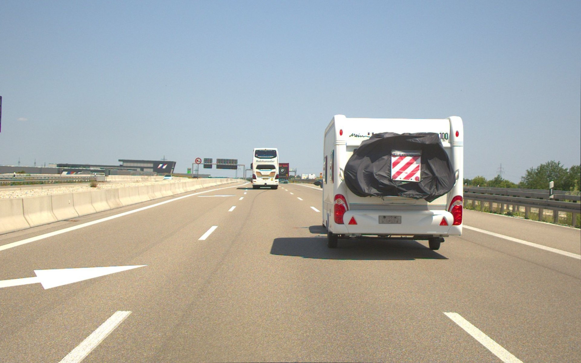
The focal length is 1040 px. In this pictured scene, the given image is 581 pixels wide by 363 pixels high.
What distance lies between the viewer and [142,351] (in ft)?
28.2

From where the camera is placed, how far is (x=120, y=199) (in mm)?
42366

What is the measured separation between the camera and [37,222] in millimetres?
27154

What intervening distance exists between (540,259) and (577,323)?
825cm

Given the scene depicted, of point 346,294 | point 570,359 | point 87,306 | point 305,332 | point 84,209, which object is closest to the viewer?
point 570,359

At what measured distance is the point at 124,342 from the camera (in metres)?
9.19

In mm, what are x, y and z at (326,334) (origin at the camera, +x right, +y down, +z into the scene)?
(362, 1468, 9761)

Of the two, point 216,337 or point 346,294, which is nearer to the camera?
point 216,337

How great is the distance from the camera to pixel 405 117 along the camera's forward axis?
55.9 ft

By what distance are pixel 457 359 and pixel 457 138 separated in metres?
8.16

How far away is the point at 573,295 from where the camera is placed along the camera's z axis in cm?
1314

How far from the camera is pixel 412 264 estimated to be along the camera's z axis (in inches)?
676

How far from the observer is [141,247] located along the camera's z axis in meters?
20.6

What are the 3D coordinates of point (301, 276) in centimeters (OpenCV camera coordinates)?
(19, 142, 1514)

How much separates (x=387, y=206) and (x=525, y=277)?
2594mm

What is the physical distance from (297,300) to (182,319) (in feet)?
6.74

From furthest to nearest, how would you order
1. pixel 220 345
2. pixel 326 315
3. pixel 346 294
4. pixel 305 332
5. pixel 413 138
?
1. pixel 413 138
2. pixel 346 294
3. pixel 326 315
4. pixel 305 332
5. pixel 220 345

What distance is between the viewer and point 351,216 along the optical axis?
16.7 m

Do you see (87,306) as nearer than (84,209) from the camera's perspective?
Yes

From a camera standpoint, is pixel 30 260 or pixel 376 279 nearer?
pixel 376 279

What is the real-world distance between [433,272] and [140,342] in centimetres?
771

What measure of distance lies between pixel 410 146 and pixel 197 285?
4.47 meters

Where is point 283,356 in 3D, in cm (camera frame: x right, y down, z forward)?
(-4, 146, 857)
